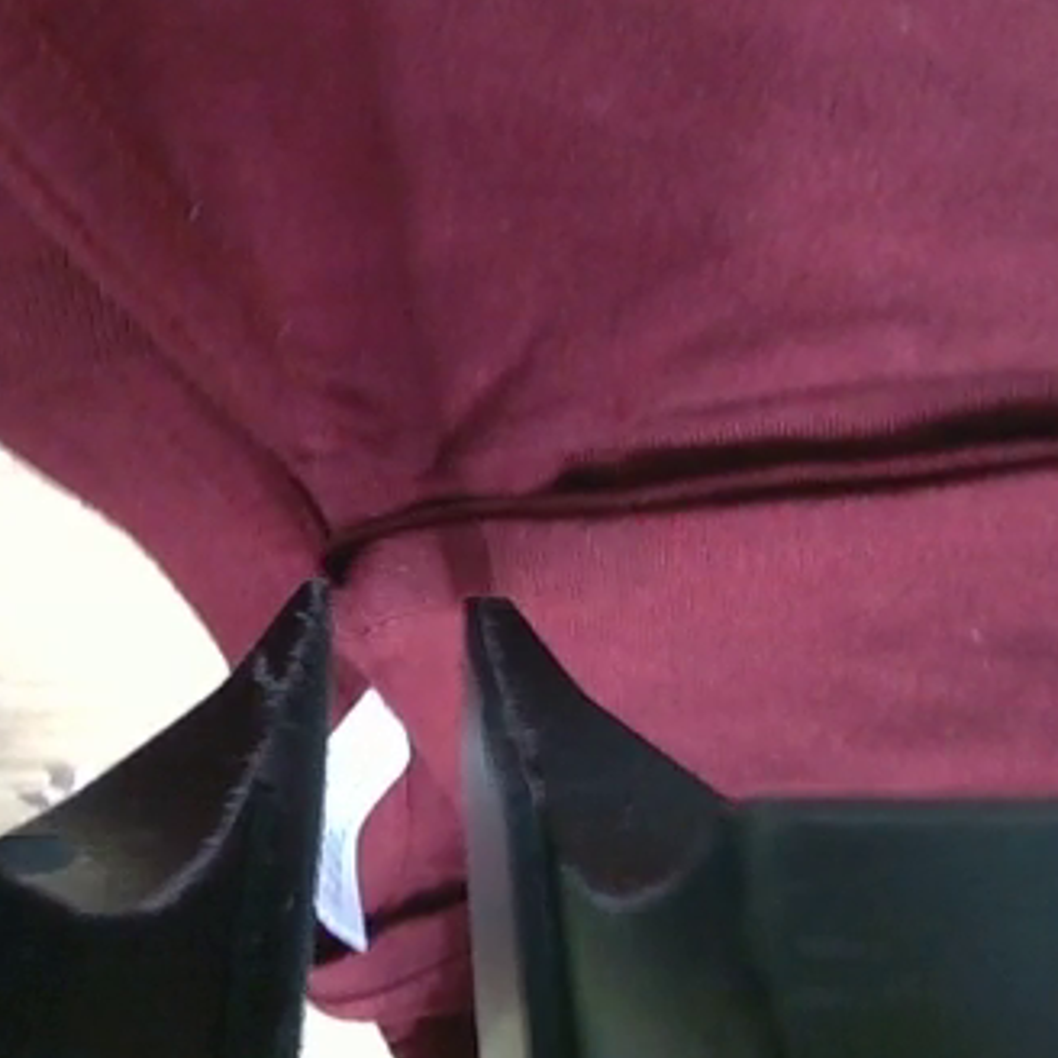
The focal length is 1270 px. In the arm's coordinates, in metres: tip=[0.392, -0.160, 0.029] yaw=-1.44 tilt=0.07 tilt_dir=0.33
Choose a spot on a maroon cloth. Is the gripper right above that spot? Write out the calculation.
Maroon cloth: at (775, 175)
Where the gripper would land: (404, 583)
Error right in the image ≈ 0.033 m
Error up in the image ≈ 0.057 m
Image right, in the arm's axes = (cos(yaw), sin(yaw)) = (cos(-1.44), sin(-1.44)) = (0.130, -0.991)
Image up, in the arm's axes = (-sin(yaw), cos(yaw)) = (0.991, 0.130)
Move = error right · image right + error up · image up = 0.033 · (0.130, -0.991) + 0.057 · (0.991, 0.130) = (0.061, -0.025) m
Target = tip + move = (0.392, -0.160) + (0.061, -0.025) = (0.453, -0.185) m
Distance to move = √(0.061² + (-0.025)²) = 0.066 m
Lined up (within 0.02 m)? 0.066 ≥ 0.02, so no
